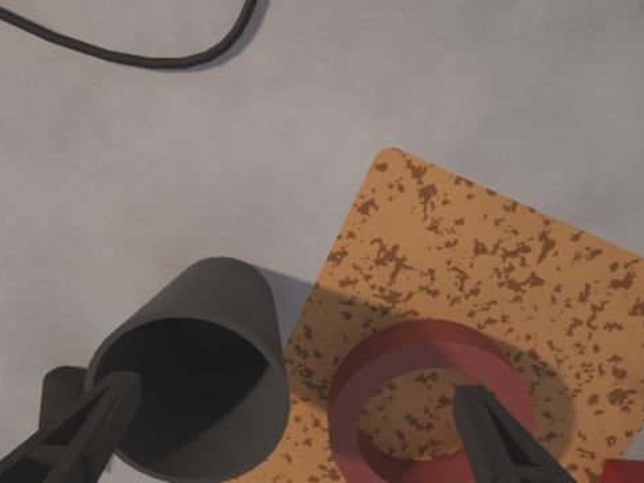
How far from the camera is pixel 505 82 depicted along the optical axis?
0.250 metres

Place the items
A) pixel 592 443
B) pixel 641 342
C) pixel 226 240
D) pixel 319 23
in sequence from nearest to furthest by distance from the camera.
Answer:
pixel 319 23 < pixel 226 240 < pixel 641 342 < pixel 592 443

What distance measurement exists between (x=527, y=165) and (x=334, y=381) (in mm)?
146

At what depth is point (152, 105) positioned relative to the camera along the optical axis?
0.821ft

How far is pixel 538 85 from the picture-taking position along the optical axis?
0.821ft

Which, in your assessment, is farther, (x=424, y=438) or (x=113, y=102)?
(x=424, y=438)

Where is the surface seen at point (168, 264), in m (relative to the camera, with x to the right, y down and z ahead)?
(-0.078, 0.012, 0.276)

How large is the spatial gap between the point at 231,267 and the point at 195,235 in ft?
0.096

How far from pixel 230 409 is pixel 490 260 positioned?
146mm

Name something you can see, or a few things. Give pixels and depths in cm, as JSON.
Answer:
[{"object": "cup", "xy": [201, 374], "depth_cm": 26.7}]

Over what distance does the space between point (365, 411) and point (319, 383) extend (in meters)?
0.031

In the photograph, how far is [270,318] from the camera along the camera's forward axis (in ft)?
0.758

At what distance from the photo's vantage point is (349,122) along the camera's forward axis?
0.254 meters

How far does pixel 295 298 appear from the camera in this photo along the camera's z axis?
28.3 centimetres

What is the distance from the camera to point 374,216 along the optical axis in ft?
0.882

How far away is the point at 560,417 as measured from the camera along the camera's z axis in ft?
1.010

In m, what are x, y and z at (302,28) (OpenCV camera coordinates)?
(-0.009, -0.094, 0.241)

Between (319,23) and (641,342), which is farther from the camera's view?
(641,342)
